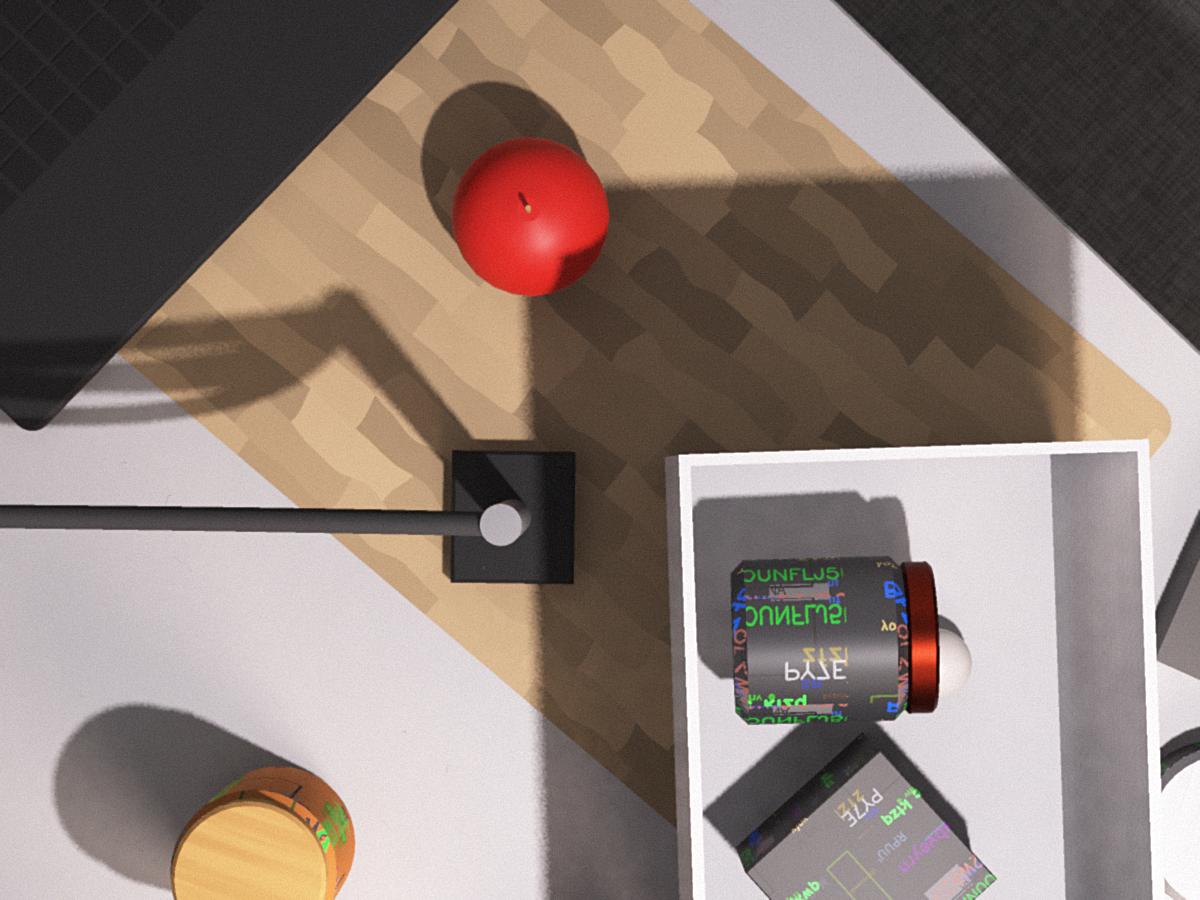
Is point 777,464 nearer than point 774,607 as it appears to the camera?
No

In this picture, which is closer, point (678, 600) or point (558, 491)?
point (678, 600)

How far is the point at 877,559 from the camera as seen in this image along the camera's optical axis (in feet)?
4.181

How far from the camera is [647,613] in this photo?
135.2cm

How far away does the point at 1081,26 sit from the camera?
6.572ft

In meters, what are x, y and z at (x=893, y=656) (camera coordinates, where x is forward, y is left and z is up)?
(1.245, -0.137, -0.097)

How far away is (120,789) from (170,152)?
12.73 inches

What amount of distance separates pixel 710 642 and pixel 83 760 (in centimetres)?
32.4

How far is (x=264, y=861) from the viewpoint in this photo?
48.26 inches

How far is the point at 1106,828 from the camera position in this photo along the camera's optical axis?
4.041 feet

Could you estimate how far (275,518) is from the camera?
3.862 feet

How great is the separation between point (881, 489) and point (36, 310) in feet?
1.430

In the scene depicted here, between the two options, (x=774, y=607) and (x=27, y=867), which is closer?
(x=774, y=607)

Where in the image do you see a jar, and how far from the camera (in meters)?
[834,640], 1.245 meters

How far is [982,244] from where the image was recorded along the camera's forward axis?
1354 mm

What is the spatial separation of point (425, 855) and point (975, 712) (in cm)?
28.8

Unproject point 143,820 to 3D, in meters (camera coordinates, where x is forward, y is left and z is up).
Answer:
(1.350, 0.232, -0.188)

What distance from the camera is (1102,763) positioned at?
123.6 centimetres
